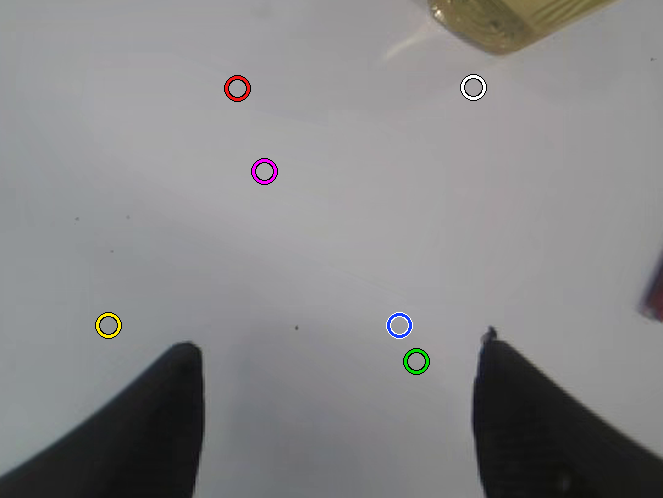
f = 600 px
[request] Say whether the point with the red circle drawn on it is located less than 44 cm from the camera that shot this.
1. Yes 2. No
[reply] 1
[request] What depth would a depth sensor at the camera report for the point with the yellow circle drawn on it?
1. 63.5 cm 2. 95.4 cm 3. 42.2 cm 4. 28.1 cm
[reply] 4
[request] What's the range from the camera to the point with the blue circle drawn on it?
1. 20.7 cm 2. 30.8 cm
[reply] 2
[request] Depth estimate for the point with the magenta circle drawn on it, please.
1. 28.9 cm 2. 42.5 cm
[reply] 1
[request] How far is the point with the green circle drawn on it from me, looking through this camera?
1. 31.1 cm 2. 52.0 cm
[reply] 1
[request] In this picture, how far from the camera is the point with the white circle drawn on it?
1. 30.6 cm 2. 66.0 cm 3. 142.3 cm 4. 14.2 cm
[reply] 1
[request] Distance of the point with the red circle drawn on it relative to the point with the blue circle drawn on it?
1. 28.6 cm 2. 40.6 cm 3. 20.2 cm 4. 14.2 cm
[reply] 4
